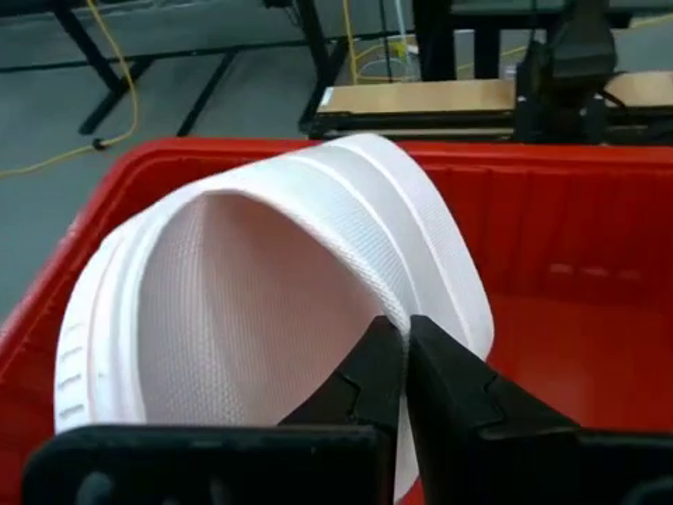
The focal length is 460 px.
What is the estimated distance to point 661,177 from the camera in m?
0.327

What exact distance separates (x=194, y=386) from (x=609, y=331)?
1.489 feet

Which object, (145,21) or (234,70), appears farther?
(145,21)

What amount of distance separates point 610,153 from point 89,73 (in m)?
3.338

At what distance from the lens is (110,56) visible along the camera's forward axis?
295.5cm

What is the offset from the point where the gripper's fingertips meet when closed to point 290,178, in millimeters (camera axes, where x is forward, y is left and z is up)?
(6, 27, 39)

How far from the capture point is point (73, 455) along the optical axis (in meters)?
0.035

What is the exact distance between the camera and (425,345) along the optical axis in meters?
0.084

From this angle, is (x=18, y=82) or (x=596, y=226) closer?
(x=596, y=226)

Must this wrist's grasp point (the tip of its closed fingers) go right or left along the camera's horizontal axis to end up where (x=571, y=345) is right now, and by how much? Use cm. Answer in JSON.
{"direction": "right", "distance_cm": 22.5}

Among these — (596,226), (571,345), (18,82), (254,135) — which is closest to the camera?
(596,226)

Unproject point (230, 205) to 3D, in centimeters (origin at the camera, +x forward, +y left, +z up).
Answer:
(13.1, 3.0, 1.3)

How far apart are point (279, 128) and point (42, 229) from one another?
3.968ft

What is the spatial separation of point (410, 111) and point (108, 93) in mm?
2493

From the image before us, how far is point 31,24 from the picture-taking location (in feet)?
11.695

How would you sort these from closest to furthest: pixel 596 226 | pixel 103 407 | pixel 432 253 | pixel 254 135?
pixel 103 407 → pixel 432 253 → pixel 596 226 → pixel 254 135

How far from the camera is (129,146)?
7.701 ft

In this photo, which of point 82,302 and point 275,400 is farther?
point 275,400

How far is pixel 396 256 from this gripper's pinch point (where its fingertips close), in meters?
0.020

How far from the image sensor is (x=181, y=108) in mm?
2440

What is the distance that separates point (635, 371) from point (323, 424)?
1.565 ft

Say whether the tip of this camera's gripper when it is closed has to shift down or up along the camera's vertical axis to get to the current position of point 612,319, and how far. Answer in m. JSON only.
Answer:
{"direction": "down", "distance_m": 0.049}

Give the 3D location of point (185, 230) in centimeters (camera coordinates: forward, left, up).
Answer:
(12.5, 4.1, 0.6)

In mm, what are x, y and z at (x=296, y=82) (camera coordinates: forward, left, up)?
(2329, 201, 867)

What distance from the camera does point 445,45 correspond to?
854 millimetres

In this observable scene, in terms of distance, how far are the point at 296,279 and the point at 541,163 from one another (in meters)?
0.279

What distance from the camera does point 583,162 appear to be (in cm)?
33.9
